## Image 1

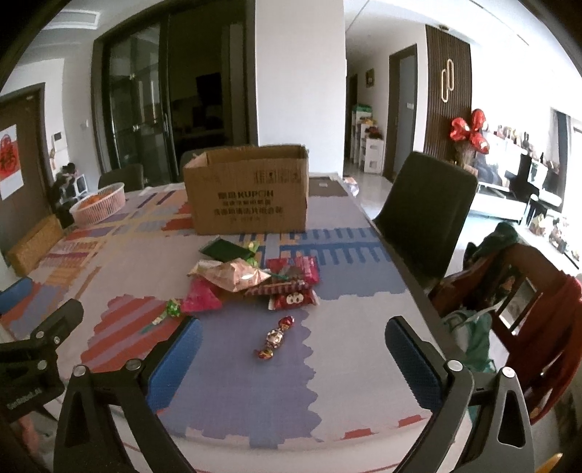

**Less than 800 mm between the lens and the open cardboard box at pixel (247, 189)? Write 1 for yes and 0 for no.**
1

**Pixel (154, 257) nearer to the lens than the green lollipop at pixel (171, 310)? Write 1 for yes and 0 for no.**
0

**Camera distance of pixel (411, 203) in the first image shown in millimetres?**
741 mm

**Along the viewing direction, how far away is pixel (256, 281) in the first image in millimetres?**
294 mm

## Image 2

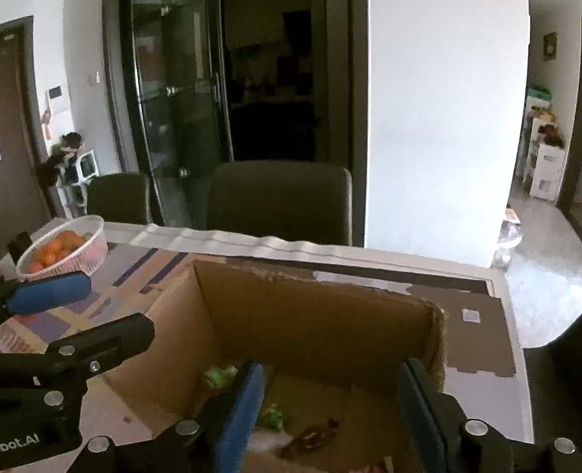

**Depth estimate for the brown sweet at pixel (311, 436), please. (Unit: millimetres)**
264 mm

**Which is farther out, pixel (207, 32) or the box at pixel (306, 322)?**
pixel (207, 32)

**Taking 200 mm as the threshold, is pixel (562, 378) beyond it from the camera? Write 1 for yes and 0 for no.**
1

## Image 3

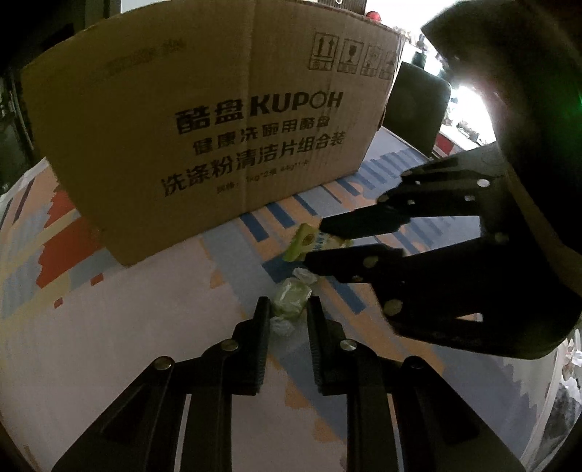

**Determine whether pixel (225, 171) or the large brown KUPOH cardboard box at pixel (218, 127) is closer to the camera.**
the large brown KUPOH cardboard box at pixel (218, 127)

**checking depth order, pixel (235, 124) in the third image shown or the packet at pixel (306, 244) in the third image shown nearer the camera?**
pixel (235, 124) in the third image shown

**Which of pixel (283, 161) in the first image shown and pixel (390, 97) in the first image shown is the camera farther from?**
pixel (390, 97) in the first image shown

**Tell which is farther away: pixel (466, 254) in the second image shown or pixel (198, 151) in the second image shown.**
pixel (198, 151) in the second image shown

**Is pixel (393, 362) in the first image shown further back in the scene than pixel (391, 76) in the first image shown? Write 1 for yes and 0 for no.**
0

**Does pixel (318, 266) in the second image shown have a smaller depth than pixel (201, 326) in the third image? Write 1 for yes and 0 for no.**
0

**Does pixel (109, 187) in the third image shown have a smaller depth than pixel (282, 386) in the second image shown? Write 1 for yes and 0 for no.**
1

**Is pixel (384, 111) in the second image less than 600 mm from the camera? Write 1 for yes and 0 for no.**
0

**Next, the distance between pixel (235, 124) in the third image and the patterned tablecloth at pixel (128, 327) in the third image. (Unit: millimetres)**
138 mm

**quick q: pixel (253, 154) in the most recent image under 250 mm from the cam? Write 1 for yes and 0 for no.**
1

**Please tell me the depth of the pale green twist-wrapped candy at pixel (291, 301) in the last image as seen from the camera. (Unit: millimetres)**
117 mm

